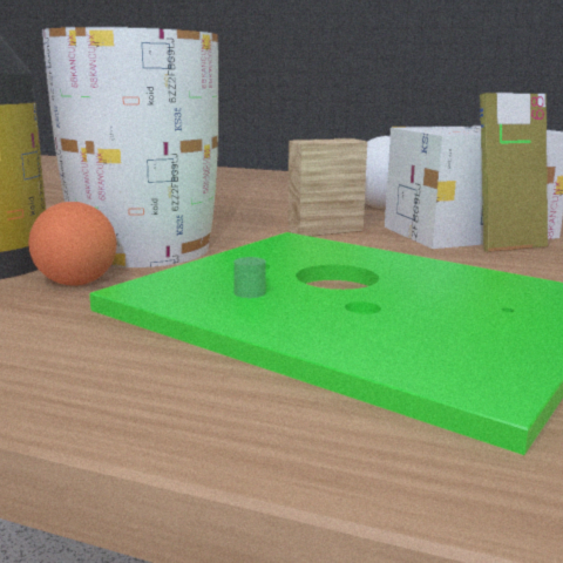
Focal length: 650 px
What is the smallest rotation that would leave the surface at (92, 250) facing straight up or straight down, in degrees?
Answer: 88
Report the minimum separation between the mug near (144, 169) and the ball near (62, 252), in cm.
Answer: 0.8
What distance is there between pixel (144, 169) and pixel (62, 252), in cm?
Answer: 6.6
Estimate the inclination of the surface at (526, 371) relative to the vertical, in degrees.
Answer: 90
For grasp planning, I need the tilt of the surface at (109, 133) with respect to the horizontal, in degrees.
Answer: 88
